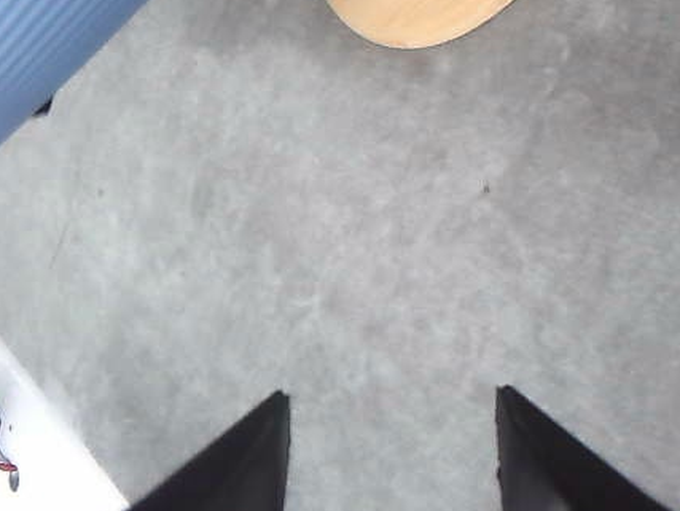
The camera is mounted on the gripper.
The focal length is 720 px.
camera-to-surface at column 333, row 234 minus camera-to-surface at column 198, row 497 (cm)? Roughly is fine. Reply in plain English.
The surface at column 333, row 234 sits 24 centimeters further back.
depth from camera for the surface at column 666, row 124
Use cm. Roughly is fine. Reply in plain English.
The surface at column 666, row 124 sits about 23 centimeters away.
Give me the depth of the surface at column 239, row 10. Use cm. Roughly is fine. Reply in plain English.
39 centimeters from the camera.
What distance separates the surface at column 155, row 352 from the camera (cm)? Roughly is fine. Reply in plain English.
Roughly 43 centimeters from the viewpoint.
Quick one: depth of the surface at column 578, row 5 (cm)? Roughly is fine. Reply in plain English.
Maybe 25 centimeters.
